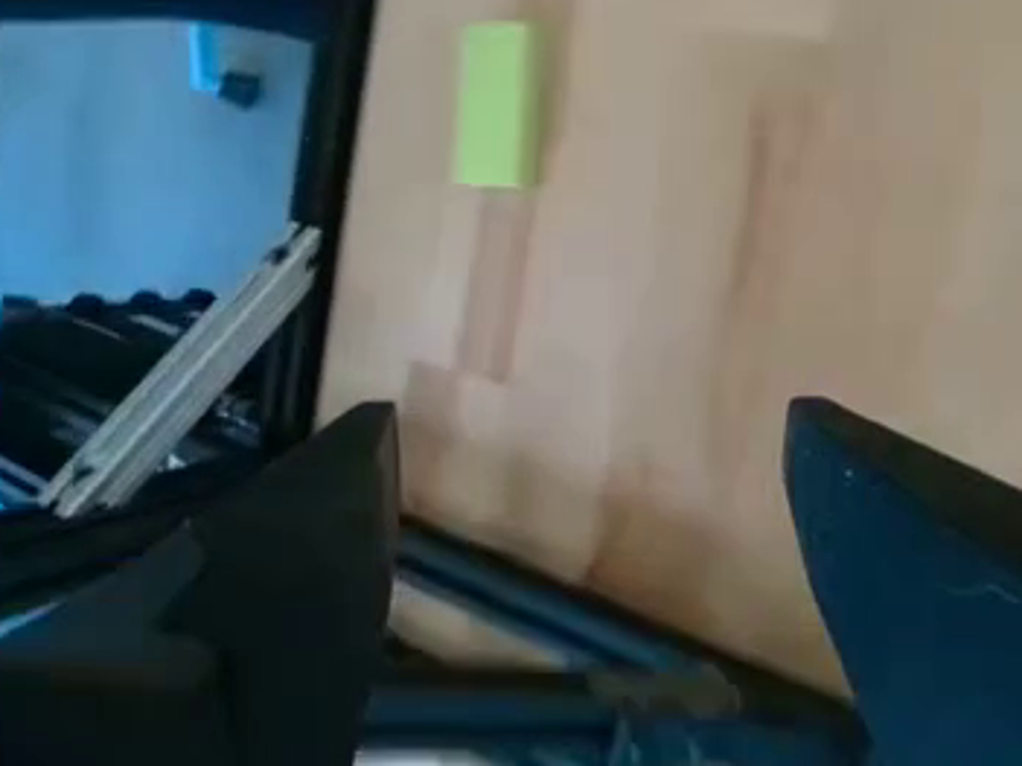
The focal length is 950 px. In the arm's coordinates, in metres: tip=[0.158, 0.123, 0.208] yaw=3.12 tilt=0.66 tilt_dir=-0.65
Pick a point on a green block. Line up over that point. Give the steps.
Green block: at (493, 103)
Spot straight below the gripper: (920, 351)
Offset right in the picture ~ -0.153 m
Offset up in the picture ~ 0.092 m
Picture right, in the arm's axes = (cos(yaw), sin(yaw)) = (cos(3.12), sin(3.12)) = (-1.000, 0.022)
Picture up, in the arm's axes = (-sin(yaw), cos(yaw)) = (-0.022, -1.000)
Move = offset right * picture right + offset up * picture up = -0.153 * (-1.000, 0.022) + 0.092 * (-0.022, -1.000) = (0.151, -0.095) m
Target = tip + move = (0.158, 0.123) + (0.151, -0.095) = (0.309, 0.028) m
Length of the move = sqrt(0.151**2 + (-0.095)**2) = 0.178 m
Lined up to begin with (within 0.02 m)? 0.178 >= 0.02, so no
